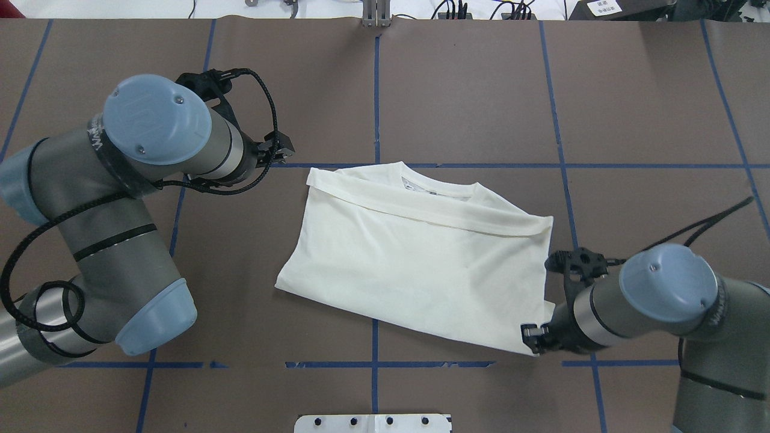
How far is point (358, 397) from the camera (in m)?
0.737
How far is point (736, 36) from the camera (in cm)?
103.2
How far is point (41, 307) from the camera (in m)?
0.390
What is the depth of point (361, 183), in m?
0.876
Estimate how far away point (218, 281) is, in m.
0.804
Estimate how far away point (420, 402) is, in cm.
73.6
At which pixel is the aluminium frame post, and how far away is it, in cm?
(376, 13), 99.2 cm
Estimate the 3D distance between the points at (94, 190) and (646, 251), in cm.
54.0
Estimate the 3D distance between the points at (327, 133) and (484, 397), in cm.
61.4
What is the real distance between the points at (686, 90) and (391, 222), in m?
0.765
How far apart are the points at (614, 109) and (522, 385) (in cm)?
64.3
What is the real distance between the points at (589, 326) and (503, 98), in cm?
60.6
